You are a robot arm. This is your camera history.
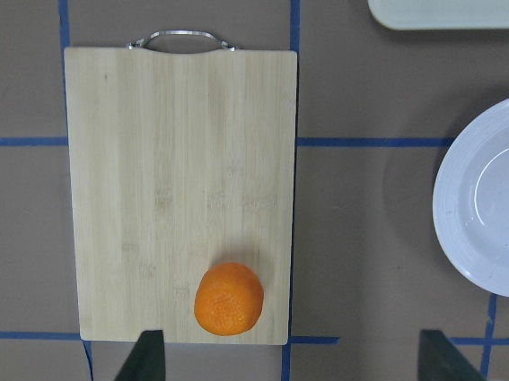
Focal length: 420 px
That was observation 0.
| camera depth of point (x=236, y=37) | 43.8 cm |
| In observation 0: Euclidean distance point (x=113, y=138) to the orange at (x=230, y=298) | 21.3 cm |
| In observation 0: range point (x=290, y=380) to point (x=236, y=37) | 41.0 cm |
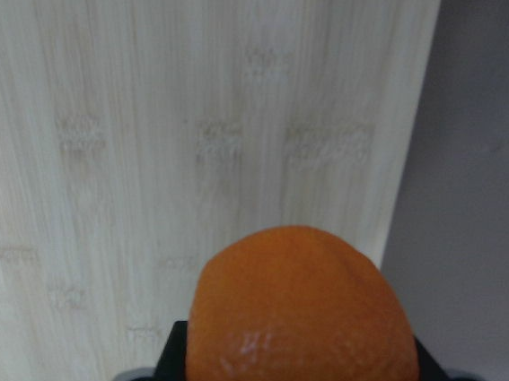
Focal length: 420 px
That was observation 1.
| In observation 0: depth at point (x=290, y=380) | 51.3 cm |
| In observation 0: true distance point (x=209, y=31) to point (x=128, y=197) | 20.0 cm |
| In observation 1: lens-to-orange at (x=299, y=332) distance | 10.6 cm |
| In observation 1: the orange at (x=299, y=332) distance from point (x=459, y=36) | 16.3 cm |
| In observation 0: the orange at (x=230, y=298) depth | 41.4 cm |
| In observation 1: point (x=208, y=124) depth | 19.1 cm |
